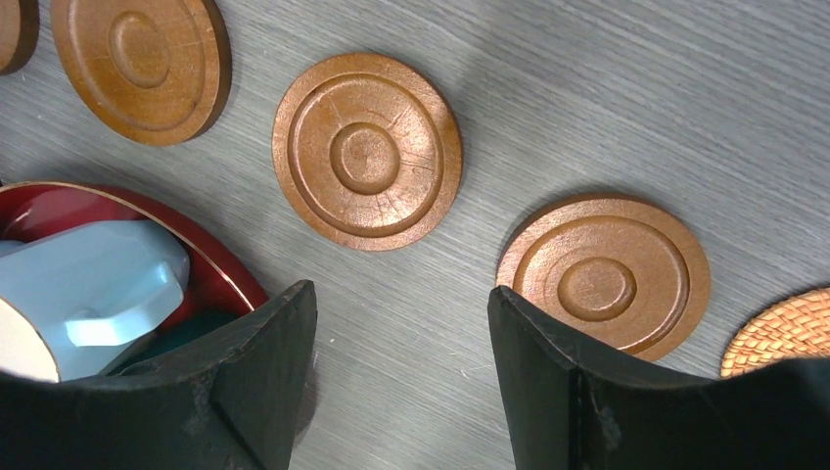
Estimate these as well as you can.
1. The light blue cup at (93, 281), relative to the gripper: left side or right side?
Left.
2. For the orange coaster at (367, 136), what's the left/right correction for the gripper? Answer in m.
Left 0.020 meters.
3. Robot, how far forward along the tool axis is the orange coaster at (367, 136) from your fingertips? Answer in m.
~0.110 meters.
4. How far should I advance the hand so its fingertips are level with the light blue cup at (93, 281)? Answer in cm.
~4.4 centimeters.
